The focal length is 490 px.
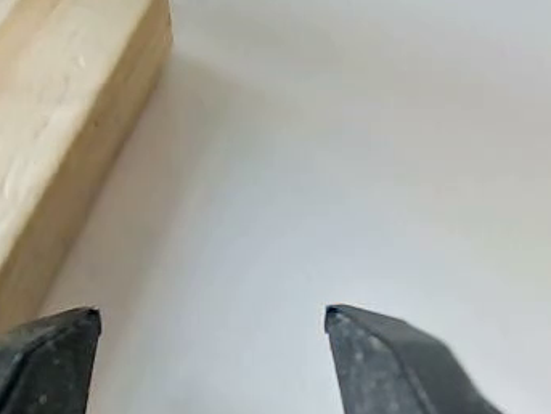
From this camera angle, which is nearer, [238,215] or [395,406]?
[395,406]

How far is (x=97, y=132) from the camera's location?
0.12 meters

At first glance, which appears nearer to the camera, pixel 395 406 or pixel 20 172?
pixel 395 406

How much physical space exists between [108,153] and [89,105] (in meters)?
0.02

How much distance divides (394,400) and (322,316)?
5.3 cm

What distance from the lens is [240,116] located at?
149 millimetres

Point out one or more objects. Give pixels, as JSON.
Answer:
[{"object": "white table", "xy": [482, 73]}]

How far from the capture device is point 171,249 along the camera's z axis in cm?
12.4

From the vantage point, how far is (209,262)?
124 millimetres

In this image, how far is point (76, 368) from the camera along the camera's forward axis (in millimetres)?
78

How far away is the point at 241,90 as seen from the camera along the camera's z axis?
15.4 cm

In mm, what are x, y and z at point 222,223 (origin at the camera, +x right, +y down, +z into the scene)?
(-14, 5, 130)

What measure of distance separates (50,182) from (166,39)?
0.07m

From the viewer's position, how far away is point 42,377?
0.216 feet

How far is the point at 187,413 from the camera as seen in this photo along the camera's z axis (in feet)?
0.33

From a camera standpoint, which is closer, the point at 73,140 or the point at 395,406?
the point at 395,406

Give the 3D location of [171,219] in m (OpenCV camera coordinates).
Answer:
(-0.028, 0.003, 0.128)

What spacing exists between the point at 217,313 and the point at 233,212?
30mm
